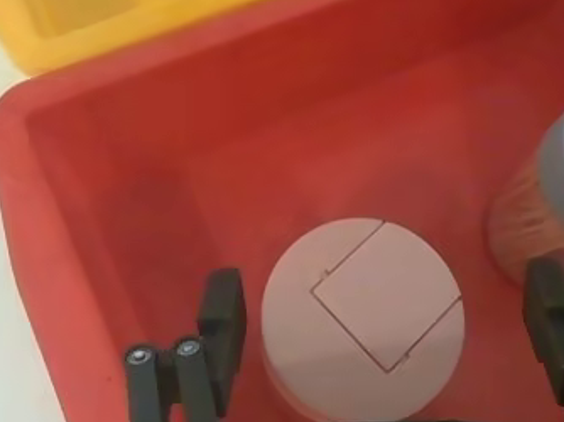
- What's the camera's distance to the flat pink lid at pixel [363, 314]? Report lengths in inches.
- 6.2 in.
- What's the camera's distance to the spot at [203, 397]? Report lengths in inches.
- 5.7 in.
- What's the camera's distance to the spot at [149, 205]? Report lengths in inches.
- 10.0 in.
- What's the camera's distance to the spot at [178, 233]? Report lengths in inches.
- 9.9 in.
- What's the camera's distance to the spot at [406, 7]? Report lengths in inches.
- 9.0 in.
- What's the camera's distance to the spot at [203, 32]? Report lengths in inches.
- 7.9 in.
